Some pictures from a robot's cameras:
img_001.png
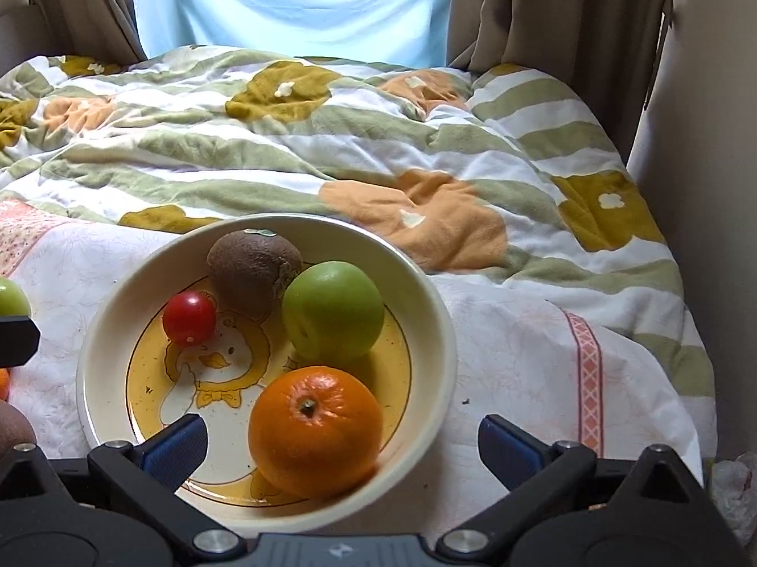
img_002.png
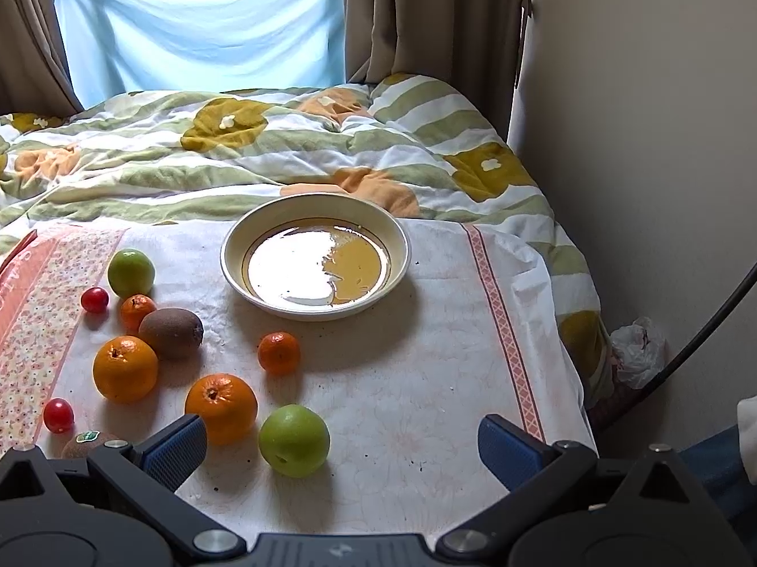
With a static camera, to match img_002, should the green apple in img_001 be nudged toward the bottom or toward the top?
toward the bottom

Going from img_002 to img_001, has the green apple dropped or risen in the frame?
risen

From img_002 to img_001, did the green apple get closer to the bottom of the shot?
no

